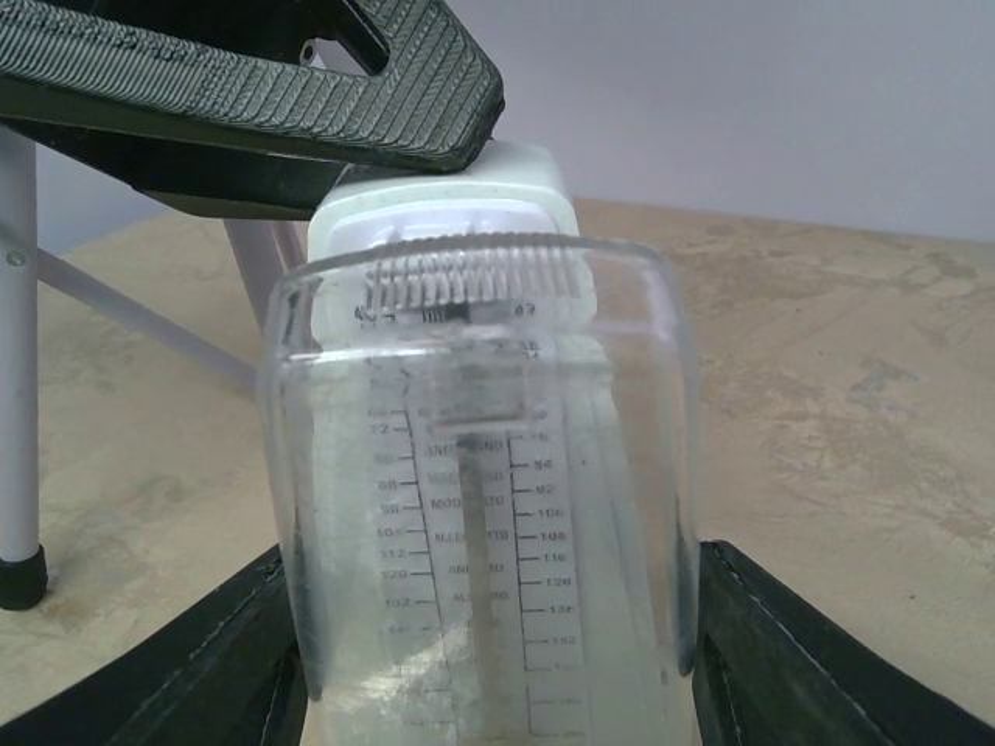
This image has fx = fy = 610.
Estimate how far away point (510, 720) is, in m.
0.083
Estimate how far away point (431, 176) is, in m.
0.086
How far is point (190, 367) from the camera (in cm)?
41.9
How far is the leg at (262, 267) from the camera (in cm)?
27.4
